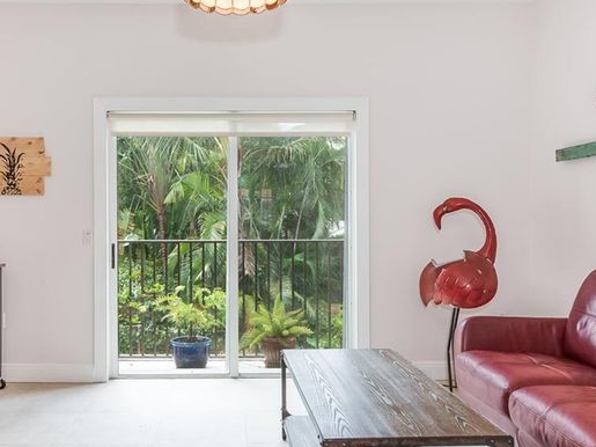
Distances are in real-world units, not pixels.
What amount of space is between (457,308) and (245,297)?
1.48 meters

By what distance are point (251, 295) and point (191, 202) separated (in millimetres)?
847

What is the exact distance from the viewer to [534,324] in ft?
10.6

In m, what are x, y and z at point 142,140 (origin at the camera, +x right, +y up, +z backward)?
(-1.18, 0.62, -3.99)

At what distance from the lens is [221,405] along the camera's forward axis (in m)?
3.44

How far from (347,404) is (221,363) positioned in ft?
7.52

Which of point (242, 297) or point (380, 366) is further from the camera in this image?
point (242, 297)

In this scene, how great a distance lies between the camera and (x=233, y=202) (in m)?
4.08

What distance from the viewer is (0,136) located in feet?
12.2

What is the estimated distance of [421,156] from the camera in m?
4.16

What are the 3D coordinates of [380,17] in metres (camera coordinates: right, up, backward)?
(0.56, 1.49, -4.10)

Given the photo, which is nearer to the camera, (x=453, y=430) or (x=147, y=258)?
(x=453, y=430)

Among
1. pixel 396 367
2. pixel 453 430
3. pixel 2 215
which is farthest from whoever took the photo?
pixel 2 215

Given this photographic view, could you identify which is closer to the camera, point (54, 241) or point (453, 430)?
point (453, 430)

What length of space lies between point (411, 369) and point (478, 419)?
2.13 ft

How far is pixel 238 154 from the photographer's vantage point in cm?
409

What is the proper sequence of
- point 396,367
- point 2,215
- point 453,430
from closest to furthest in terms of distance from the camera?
1. point 453,430
2. point 396,367
3. point 2,215

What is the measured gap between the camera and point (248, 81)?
3.96 metres

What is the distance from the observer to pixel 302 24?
4.01 metres

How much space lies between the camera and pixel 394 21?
411cm

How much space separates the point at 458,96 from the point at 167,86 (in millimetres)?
2128

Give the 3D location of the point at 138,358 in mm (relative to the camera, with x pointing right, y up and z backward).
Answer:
(-1259, -1051, -4114)

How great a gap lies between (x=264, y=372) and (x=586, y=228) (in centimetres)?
236
